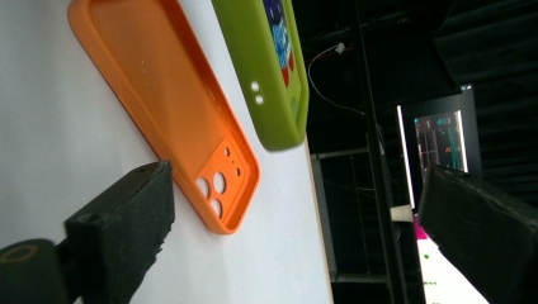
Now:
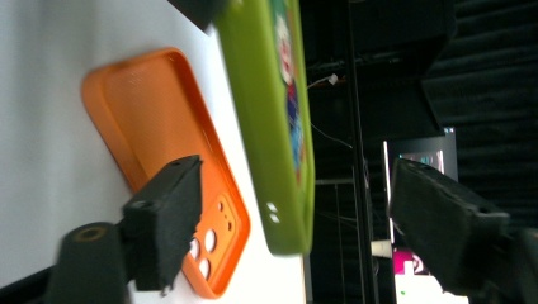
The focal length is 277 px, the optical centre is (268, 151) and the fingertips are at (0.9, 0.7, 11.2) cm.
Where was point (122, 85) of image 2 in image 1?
[111, 17]
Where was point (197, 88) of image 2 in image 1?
[190, 29]
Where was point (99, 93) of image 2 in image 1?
[86, 18]
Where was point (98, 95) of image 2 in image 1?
[85, 20]
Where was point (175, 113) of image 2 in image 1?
[170, 53]
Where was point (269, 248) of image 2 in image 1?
[260, 141]
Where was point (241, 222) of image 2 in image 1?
[249, 168]
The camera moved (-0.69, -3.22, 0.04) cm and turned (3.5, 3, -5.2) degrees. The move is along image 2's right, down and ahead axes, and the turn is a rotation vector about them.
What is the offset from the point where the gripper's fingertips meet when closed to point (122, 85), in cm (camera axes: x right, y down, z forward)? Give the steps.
In image 1: (111, 17)
Lens distortion: small
Without the rotation = (111, 17) rotated by (-3.5, -3, 5.2) degrees = (108, 19)
Shift in y = 19 - 85 = -66 px
Pixels from centre = 19 - 151 = -132 px
Depth = (focal length * move down - pixels from centre * move ahead) / shift = (277 * (-3.22) - (-132) * 0.04) / (-66) = (-891.94 - (-5.28)) / (-66) = -886.66 / (-66) = 13.4 cm
Right of the camera = (x - centre x) * depth / focal length = (122 - 268) * 13.4 / 277 = -7.1 cm
Down from the camera = (y - centre y) * depth / focal length = (85 - 151) * 13.4 / 277 = -3.2 cm
From the fingertips = (right, down, depth) - fingertips = (-7.1, -3.2, 13.4) - (0.9, 0.7, 11.2) = (-8.0, -3.9, 2.2) cm
Between the fingers? no
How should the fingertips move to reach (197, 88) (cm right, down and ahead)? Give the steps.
In image 1: (190, 29)
Lens distortion: small
Without the rotation = (190, 29) rotated by (-3.5, -3, 5.2) degrees = (187, 40)
Shift in y = 40 - 88 = -48 px
Pixels from centre = 40 - 151 = -111 px
Depth = (focal length * move down - pixels from centre * move ahead) / shift = (277 * (-3.22) - (-111) * 0.04) / (-48) = (-891.94 - (-4.44)) / (-48) = -887.5 / (-48) = 18.5 cm
Right of the camera = (x - centre x) * depth / focal length = (197 - 268) * 18.5 / 277 = -4.7 cm
Down from the camera = (y - centre y) * depth / focal length = (88 - 151) * 18.5 / 277 = -4.2 cm
From the fingertips = (right, down, depth) - fingertips = (-4.7, -4.2, 18.5) - (0.9, 0.7, 11.2) = (-5.6, -4.9, 7.3) cm
Between the fingers? no
